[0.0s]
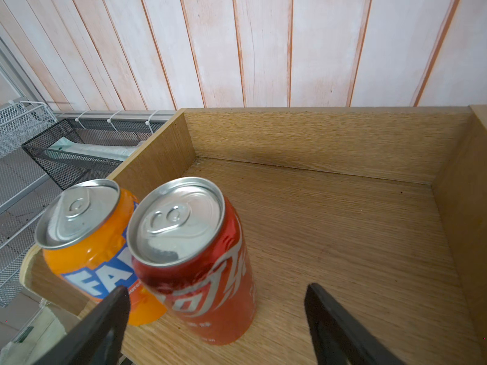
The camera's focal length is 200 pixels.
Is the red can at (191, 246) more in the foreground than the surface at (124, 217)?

yes

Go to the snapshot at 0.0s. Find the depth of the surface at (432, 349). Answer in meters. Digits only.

0.156

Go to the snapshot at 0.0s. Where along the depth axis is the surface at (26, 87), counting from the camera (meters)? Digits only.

0.442

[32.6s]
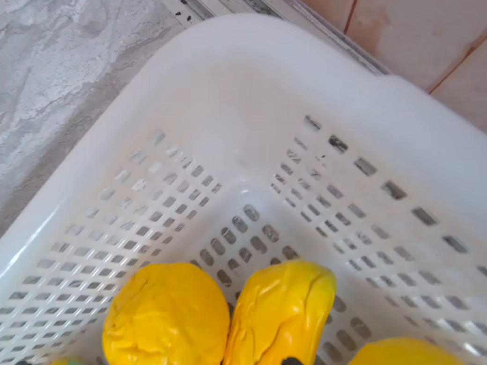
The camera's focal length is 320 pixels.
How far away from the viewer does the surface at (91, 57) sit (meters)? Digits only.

0.238

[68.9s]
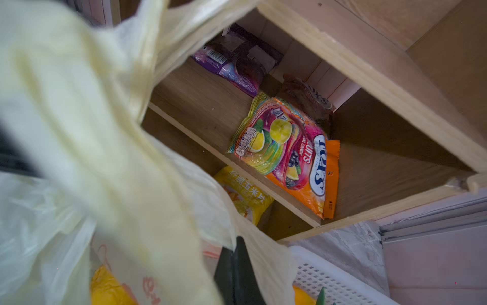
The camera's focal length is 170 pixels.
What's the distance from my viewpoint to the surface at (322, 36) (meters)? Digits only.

0.106

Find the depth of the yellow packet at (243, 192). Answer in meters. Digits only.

0.351

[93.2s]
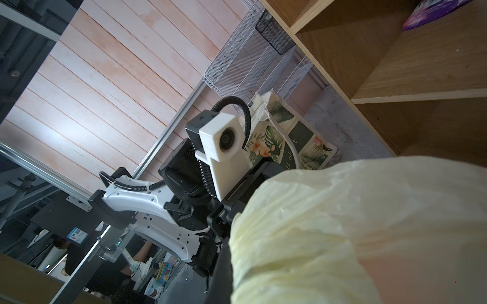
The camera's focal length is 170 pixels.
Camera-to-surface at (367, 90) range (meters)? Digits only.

0.270

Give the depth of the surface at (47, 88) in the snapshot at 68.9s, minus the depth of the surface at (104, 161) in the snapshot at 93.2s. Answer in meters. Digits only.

-0.703

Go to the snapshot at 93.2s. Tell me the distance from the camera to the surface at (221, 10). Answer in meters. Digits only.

0.693

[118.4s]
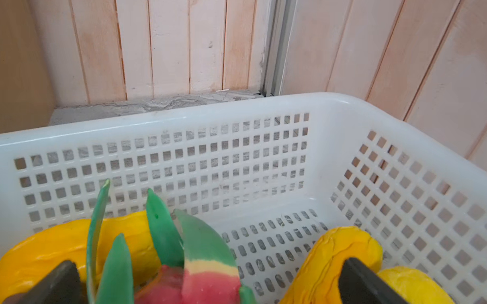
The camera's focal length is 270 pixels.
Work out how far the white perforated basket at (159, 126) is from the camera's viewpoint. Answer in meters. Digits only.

0.203

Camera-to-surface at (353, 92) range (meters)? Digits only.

0.387

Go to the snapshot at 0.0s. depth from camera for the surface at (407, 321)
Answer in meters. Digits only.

0.167

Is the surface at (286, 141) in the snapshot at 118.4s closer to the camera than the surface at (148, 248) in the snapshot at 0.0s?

no

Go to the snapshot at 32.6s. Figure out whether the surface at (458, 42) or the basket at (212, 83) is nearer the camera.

basket at (212, 83)

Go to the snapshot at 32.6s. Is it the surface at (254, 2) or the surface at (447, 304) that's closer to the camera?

surface at (447, 304)

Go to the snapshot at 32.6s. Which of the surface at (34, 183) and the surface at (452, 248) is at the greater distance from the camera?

surface at (34, 183)

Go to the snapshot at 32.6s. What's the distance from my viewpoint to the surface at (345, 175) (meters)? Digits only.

0.127

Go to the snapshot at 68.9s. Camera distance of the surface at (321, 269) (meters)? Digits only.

0.269

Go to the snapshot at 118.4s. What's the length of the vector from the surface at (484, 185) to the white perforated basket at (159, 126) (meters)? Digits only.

0.217

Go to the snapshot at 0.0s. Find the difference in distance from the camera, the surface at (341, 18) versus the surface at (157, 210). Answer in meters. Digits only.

0.127

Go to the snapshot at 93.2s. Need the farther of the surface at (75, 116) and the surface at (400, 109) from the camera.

surface at (75, 116)

